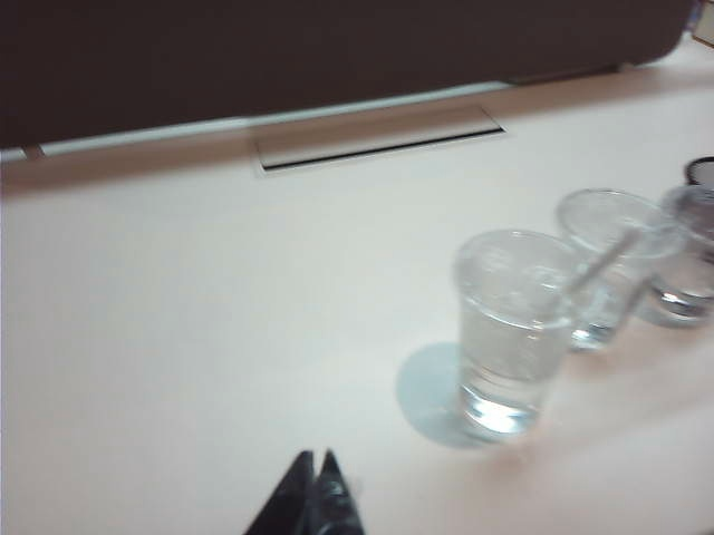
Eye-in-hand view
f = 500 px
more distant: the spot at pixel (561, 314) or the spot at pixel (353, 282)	The spot at pixel (353, 282).
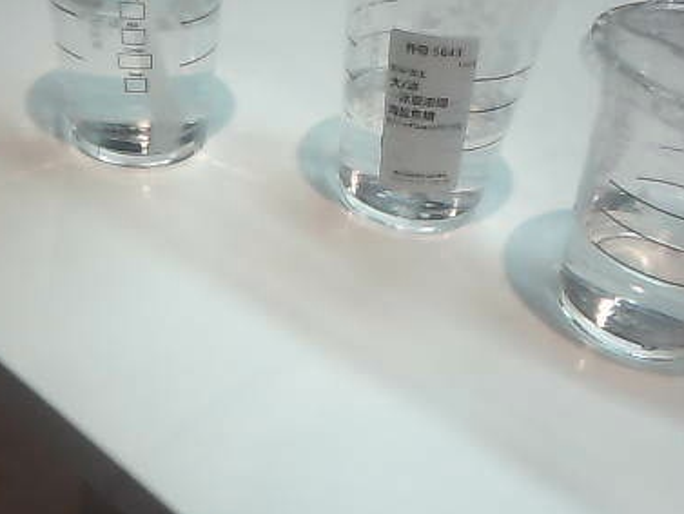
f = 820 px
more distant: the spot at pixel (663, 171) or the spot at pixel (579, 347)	The spot at pixel (579, 347).
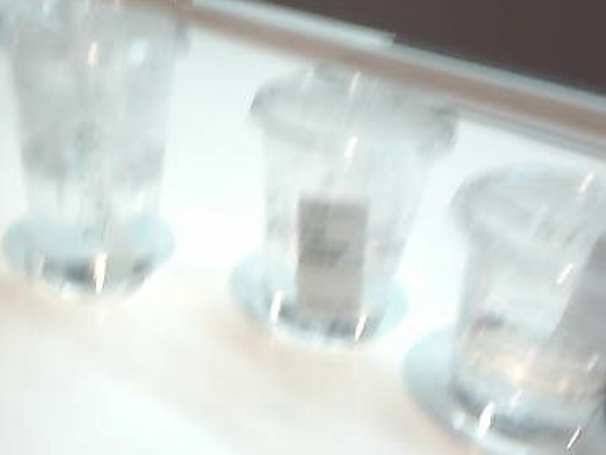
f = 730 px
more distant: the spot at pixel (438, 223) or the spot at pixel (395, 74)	The spot at pixel (395, 74).
